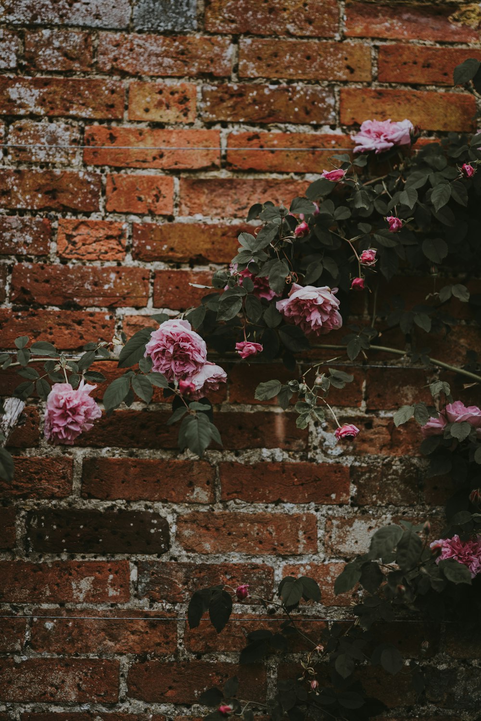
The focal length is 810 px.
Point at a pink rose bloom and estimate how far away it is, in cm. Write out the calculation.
Location: (311, 309)
Endpoints: (277, 300), (341, 317)
Span in the image = √((341 − 277)² + (317 − 300)²) = 66 px
Actual span ≈ 9.9 cm
Depth = focal length × actual span ÷ span in the image = 810 × 9.9 ÷ 66 = 121.5 cm
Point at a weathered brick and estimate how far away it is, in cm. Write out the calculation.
Location: (103, 633)
Endpoints: (31, 631), (175, 634)
Span in the image = √((175 − 31)² + (634 − 631)²) = 144 px
Actual span ≈ 22.3 cm
Depth = focal length × actual span ÷ span in the image = 810 × 22.3 ÷ 144 = 125.4 cm
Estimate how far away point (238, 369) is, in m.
1.306
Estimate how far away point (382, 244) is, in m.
1.270
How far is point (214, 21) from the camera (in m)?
1.350
